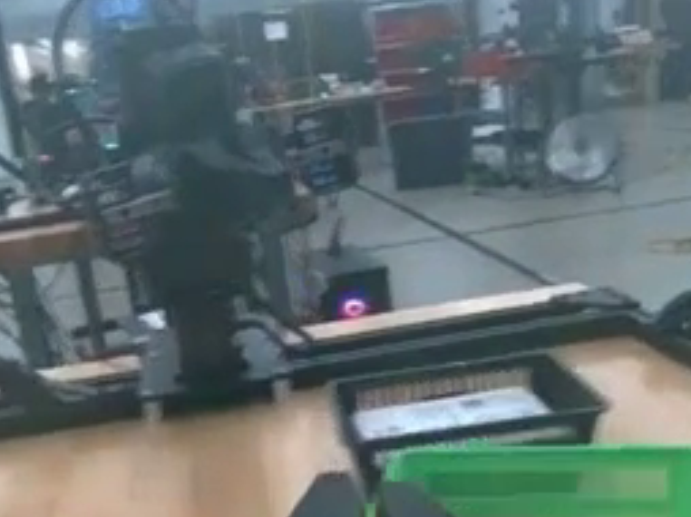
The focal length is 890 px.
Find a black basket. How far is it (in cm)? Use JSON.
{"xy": [529, 371], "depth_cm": 59.2}
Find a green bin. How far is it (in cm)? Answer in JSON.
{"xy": [627, 493], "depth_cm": 44.3}
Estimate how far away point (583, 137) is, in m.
4.98
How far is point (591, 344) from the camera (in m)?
0.77
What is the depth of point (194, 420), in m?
0.72
